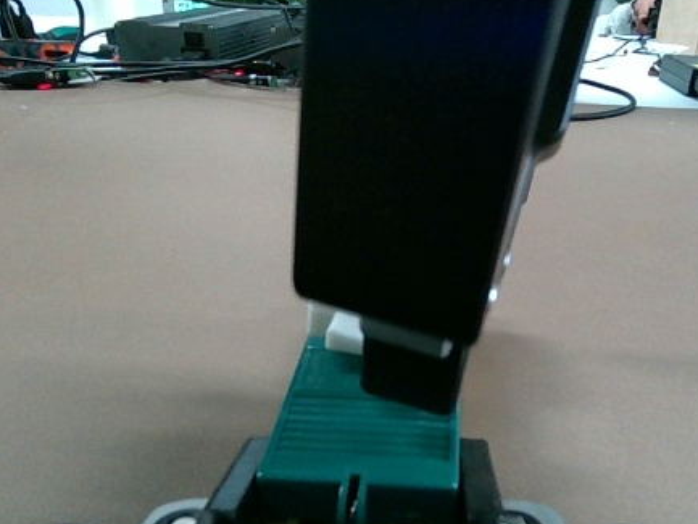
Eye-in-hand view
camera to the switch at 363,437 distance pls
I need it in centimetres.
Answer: 14.0
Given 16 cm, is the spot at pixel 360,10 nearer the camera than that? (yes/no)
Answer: Yes.
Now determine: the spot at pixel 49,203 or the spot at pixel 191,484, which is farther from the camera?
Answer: spot at pixel 49,203
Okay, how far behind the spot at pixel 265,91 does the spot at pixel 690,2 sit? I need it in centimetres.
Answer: 27.2
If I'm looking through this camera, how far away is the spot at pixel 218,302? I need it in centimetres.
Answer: 25.8
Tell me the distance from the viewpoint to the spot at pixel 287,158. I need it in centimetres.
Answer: 42.9
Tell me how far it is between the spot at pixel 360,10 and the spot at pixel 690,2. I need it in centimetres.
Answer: 101.8
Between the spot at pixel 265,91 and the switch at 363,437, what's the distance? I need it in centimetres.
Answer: 53.9
